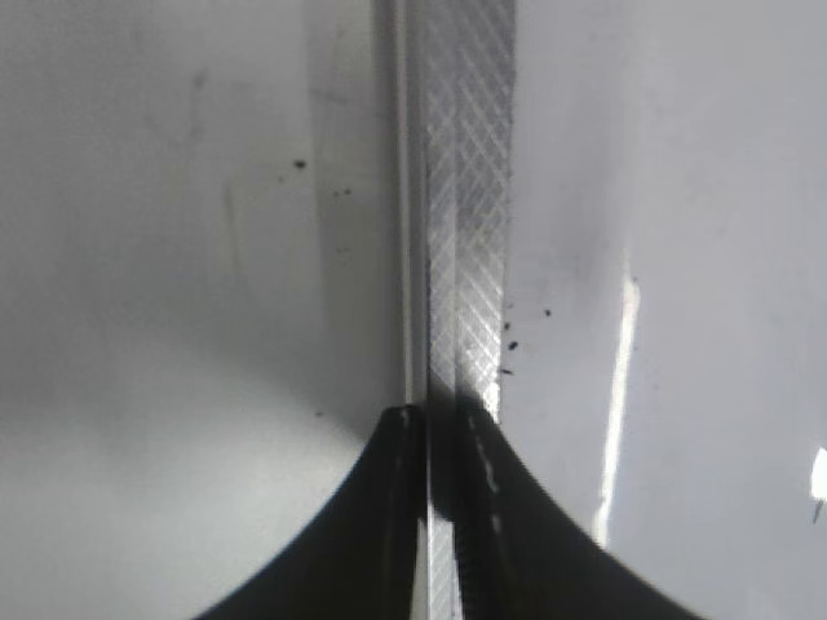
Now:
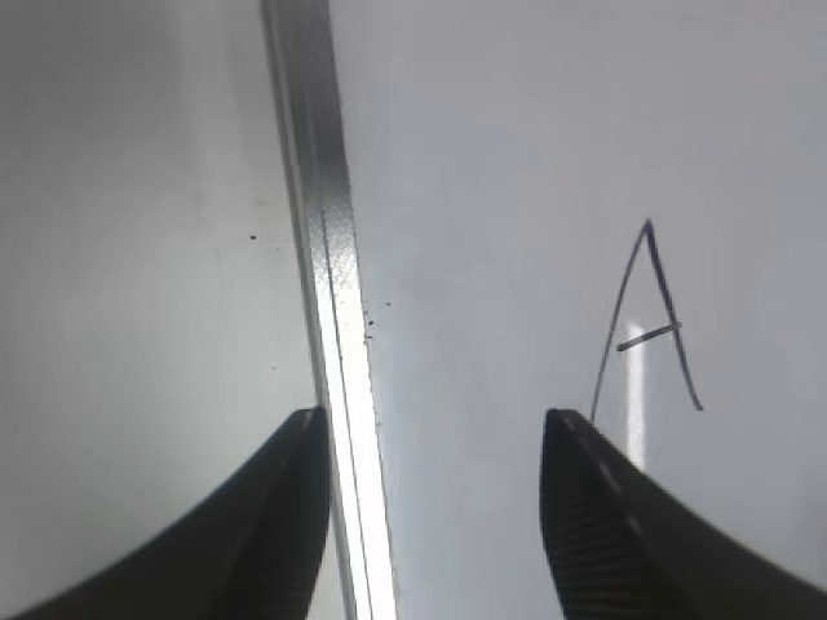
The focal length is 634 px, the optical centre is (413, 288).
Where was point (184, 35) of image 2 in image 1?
out of view
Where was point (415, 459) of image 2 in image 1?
hidden
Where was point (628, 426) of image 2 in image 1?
out of view
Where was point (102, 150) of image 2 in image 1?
out of view
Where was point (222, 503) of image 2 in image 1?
on the gripper
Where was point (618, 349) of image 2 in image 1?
out of view
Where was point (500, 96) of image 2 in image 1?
out of view
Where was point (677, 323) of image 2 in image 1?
out of view
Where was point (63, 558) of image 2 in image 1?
out of view
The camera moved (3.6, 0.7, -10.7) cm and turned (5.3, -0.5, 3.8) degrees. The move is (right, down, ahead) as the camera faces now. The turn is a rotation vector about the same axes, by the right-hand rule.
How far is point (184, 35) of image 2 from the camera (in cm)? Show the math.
Same point in image 1: out of view, so can't triangulate
Depth ≈ 19.2 cm
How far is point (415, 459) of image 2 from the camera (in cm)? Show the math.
Same point in image 1: hidden, so can't triangulate
Depth ≈ 24.6 cm
